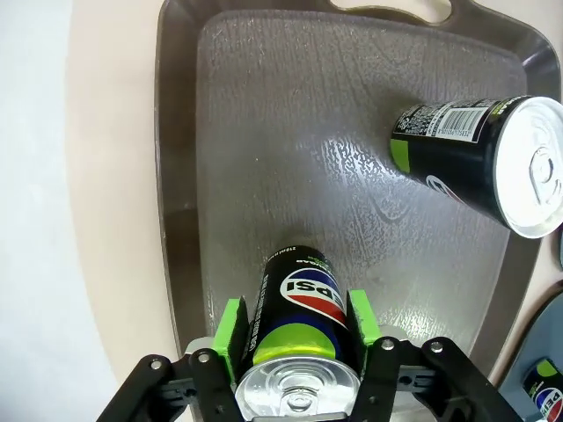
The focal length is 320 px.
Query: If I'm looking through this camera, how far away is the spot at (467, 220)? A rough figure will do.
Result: 22 centimetres.
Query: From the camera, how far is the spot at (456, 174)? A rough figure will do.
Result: 11 centimetres.
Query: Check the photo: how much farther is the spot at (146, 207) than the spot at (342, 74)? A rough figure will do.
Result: 3 centimetres.
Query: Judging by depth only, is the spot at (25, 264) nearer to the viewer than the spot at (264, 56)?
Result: No.
